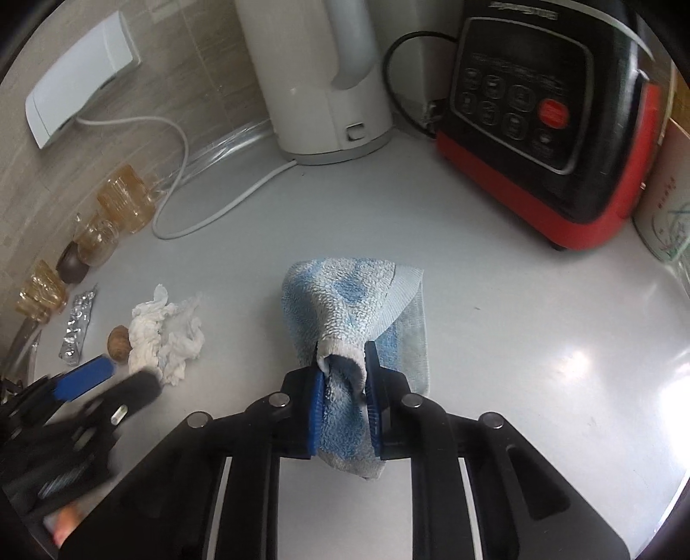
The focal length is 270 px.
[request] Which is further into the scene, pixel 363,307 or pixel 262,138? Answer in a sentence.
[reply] Of pixel 363,307 and pixel 262,138, the more distant from the viewpoint is pixel 262,138.
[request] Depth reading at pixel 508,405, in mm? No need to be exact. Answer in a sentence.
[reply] As far as I can tell, pixel 508,405 is 116 mm from the camera.
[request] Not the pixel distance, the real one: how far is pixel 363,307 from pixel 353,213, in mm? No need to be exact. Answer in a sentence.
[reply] The distance from pixel 363,307 to pixel 353,213 is 120 mm.
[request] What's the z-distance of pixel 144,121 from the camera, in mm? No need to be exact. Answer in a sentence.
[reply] The camera sees pixel 144,121 at a depth of 251 mm.
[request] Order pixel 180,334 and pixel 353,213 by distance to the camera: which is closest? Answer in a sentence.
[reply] Comparing pixel 180,334 with pixel 353,213, the nearer to the camera is pixel 180,334.
